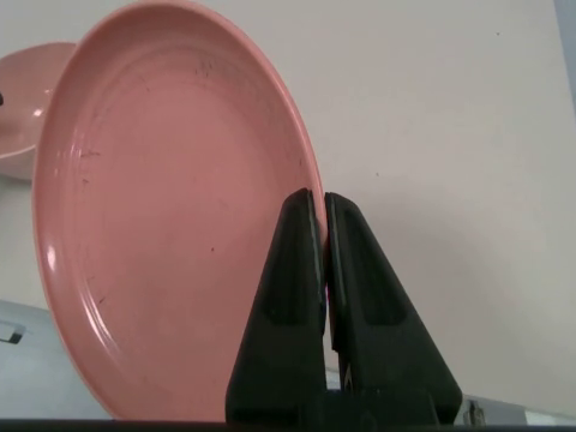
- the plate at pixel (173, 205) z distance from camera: 17 centimetres
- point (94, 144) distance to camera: 18 centimetres
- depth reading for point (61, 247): 19 centimetres
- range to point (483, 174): 37 centimetres
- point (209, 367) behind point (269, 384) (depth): 9 centimetres
